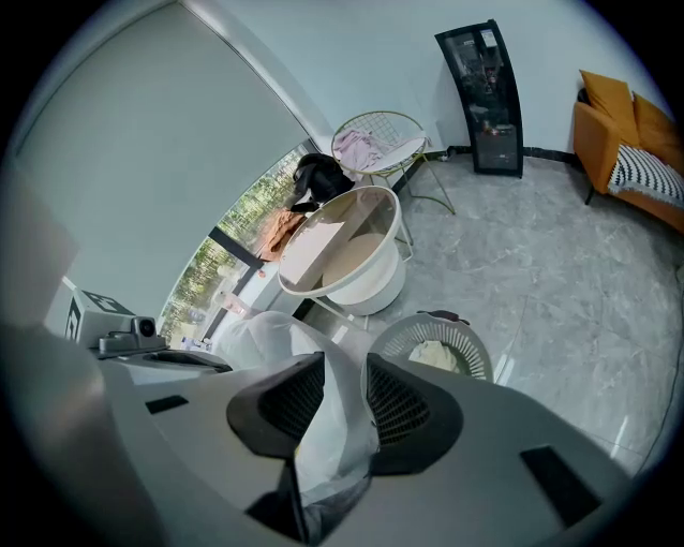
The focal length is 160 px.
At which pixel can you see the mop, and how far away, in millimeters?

I don't see a mop.

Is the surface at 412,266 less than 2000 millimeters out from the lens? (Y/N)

Y.

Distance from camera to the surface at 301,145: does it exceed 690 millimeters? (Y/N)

Y.

